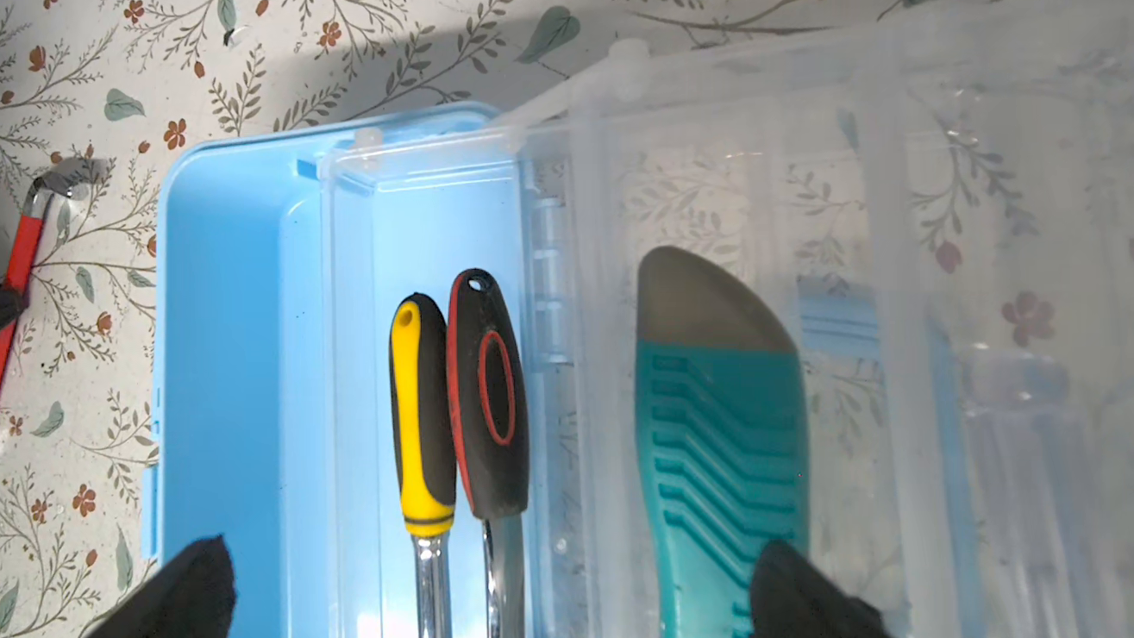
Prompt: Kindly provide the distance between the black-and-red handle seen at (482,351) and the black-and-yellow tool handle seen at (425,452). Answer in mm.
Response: 33 millimetres or so.

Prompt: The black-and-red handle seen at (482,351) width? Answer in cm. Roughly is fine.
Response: Around 2 centimetres, I'd say.

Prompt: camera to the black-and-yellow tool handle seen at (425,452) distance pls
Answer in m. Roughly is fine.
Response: The black-and-yellow tool handle seen at (425,452) sits about 0.17 metres away.

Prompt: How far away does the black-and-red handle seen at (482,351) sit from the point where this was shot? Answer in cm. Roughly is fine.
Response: I'd say 17 centimetres.

